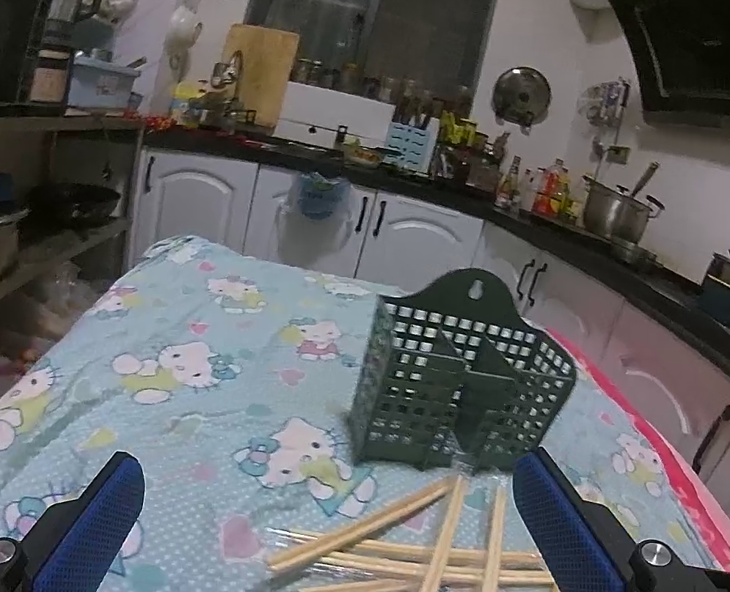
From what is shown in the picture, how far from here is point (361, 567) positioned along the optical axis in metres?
0.239

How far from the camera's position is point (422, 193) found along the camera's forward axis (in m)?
1.566

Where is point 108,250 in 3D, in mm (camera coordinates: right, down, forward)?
(-900, -178, 1419)

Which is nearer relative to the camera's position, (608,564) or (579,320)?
(608,564)

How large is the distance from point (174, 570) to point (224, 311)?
38.6 cm

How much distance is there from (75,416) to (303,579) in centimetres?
21.6

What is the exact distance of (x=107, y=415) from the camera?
309mm

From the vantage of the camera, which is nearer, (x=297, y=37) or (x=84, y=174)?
(x=84, y=174)

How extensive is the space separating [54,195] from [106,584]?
4.498ft

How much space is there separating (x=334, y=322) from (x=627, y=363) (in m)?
0.606

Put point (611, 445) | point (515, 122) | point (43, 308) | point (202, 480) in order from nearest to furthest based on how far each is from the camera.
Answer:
point (202, 480) < point (611, 445) < point (43, 308) < point (515, 122)

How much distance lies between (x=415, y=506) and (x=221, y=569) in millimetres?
149

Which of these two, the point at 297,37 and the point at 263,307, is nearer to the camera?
the point at 263,307

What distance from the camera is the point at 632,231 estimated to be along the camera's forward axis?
4.052 feet

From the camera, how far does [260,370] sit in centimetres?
44.7

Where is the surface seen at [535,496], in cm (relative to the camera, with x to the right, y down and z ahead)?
(4.2, 4.7, 9.6)

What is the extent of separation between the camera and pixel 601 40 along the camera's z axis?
1820 mm

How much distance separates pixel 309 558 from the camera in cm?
22.7

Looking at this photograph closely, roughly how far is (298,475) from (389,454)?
84mm

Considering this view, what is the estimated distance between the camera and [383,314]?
35.9 centimetres

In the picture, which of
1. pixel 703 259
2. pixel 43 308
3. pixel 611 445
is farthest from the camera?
pixel 703 259

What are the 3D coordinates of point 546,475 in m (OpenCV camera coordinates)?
(0.044, 0.041, 0.094)

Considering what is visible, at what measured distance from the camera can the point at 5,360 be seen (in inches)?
27.63
